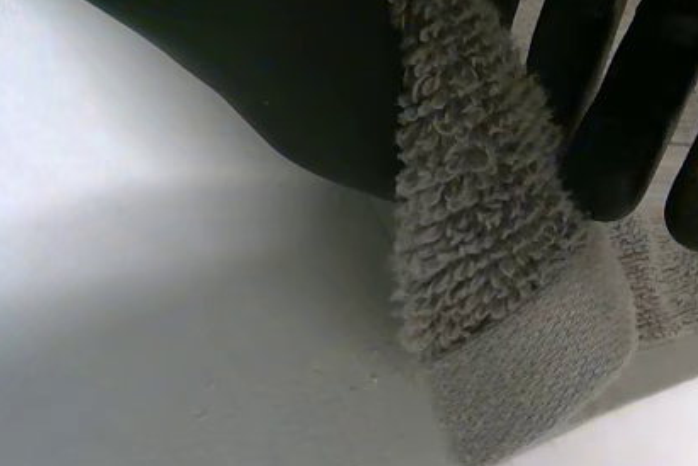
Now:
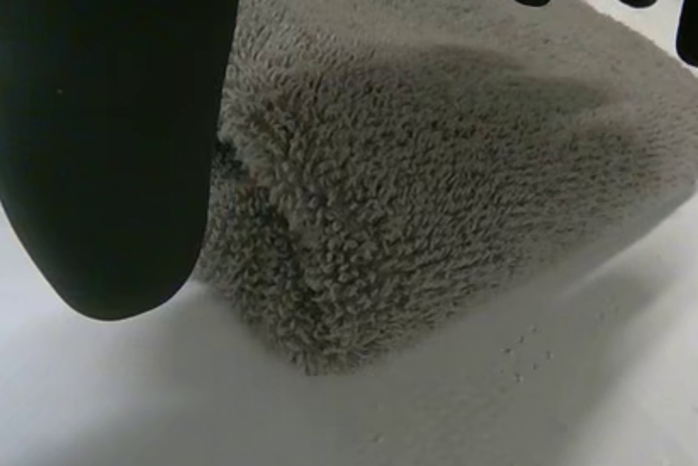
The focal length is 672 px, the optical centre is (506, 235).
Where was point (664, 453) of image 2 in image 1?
out of view
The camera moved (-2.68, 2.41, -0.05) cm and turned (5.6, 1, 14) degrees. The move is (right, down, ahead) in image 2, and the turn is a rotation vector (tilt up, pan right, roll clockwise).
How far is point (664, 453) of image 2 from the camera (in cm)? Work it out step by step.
Same point in image 1: out of view, so can't triangulate
Depth ≈ 16.8 cm
